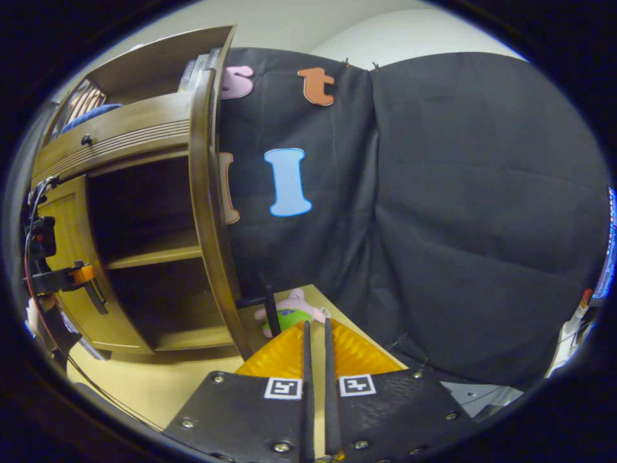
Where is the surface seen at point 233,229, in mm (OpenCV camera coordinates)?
(-296, -8, 777)

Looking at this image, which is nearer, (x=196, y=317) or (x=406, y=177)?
(x=196, y=317)

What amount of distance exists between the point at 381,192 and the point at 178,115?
35.38 inches

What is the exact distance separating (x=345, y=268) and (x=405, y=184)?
547 millimetres

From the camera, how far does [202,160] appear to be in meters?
0.245

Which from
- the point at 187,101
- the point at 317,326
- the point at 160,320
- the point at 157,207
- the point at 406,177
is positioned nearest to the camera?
the point at 187,101

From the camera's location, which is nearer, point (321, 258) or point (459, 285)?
point (459, 285)

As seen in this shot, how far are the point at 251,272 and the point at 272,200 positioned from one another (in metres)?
0.358

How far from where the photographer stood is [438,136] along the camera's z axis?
612mm

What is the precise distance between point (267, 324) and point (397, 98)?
1171 mm

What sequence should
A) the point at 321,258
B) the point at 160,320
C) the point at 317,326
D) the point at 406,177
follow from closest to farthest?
1. the point at 160,320
2. the point at 317,326
3. the point at 406,177
4. the point at 321,258

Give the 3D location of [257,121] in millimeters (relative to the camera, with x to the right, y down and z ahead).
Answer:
(-207, -507, 707)

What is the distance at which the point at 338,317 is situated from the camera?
64.3 centimetres

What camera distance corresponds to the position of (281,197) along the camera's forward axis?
2.655 ft

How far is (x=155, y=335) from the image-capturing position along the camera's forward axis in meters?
0.350

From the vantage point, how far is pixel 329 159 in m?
0.845

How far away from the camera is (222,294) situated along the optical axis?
0.315m

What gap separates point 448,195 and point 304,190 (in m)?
0.580

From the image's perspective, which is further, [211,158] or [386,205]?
[386,205]

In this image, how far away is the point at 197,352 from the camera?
38.9 centimetres

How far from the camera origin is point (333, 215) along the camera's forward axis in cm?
90.8

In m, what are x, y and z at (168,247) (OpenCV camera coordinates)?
(-0.292, 0.035, 0.356)

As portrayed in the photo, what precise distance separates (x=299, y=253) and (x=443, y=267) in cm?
63.1
